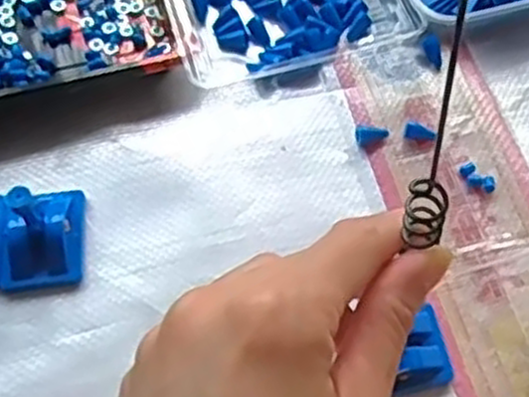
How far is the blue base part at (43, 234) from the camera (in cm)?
33.8
